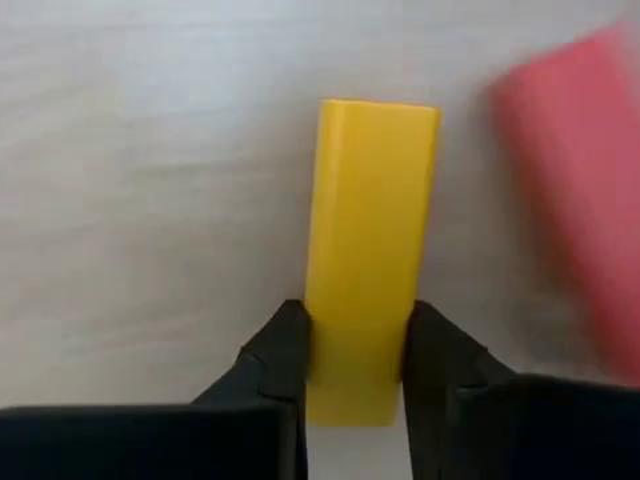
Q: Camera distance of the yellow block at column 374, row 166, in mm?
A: 88 mm
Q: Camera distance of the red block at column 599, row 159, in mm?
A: 89 mm
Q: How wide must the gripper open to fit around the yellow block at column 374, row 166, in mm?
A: 24 mm
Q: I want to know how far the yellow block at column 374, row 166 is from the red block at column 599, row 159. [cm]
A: 4.7 cm
